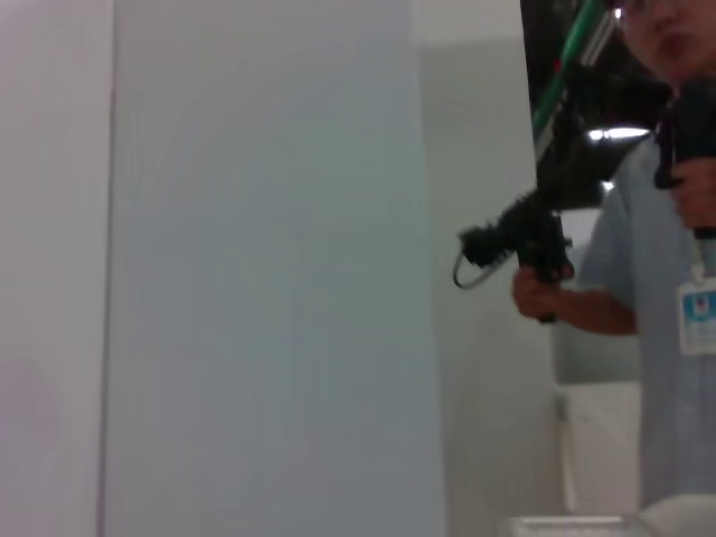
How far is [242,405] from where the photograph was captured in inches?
31.29

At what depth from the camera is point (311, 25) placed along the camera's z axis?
86.5 cm

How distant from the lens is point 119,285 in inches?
32.70

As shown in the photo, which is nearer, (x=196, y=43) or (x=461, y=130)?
(x=196, y=43)

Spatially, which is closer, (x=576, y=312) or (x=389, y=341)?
(x=389, y=341)

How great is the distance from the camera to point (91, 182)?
79.2 centimetres

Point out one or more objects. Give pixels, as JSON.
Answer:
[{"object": "person", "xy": [659, 280]}]

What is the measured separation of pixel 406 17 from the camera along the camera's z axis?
2.820ft

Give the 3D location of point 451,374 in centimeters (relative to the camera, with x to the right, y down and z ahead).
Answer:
(26.3, 26.6, 177.1)

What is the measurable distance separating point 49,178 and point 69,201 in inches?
1.78

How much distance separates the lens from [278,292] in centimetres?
81.8

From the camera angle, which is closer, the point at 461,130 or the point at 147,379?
the point at 147,379

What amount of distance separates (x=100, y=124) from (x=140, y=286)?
200 mm

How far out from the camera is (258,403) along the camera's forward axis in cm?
79.4

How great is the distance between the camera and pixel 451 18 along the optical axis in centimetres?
198.1

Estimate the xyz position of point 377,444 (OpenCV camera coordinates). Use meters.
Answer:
(0.031, 0.196, 0.775)

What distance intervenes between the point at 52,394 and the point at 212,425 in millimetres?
184

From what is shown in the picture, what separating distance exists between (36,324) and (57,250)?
0.292 feet
